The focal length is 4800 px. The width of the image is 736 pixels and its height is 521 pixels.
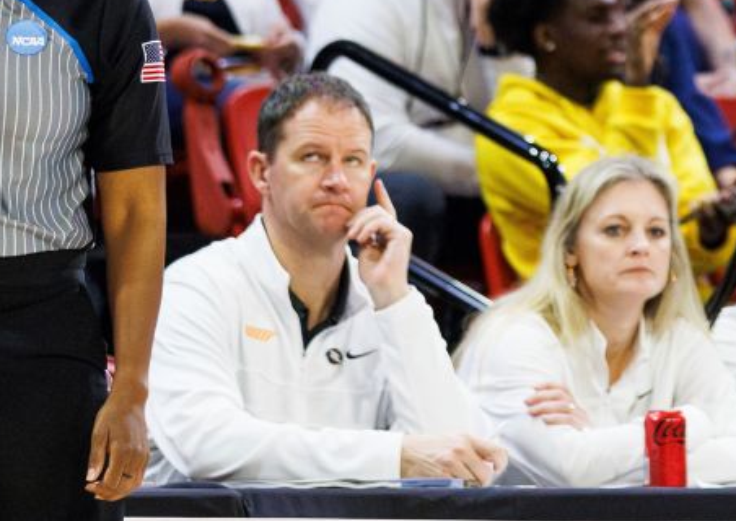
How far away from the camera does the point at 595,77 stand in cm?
1389

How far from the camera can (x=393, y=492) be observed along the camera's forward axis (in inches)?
359

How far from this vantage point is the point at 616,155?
39.5 feet

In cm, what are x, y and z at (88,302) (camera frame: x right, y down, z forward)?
(-43, 6, 734)

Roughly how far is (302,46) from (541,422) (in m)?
4.63

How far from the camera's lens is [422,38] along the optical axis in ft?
47.5

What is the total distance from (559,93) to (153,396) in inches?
156

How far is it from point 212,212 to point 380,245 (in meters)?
3.17

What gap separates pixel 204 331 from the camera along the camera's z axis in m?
10.5

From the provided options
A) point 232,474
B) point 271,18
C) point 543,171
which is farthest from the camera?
point 271,18

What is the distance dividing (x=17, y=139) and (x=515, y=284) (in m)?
6.53

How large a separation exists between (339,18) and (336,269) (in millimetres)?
3583

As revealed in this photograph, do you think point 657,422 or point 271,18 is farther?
point 271,18

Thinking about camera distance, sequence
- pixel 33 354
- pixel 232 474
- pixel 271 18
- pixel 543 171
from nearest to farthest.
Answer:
pixel 33 354 → pixel 232 474 → pixel 543 171 → pixel 271 18

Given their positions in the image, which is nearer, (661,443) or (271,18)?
(661,443)

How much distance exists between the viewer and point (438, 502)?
9134 millimetres

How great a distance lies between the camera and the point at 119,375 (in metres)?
7.14

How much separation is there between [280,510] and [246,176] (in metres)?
4.53

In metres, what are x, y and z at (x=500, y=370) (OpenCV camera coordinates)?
(0.30, 0.25, 11.04)

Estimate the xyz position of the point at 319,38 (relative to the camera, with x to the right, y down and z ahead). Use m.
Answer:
(-0.15, -0.68, 14.60)

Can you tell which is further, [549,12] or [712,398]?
[549,12]

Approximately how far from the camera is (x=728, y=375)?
36.5 ft

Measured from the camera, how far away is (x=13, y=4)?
7260 mm
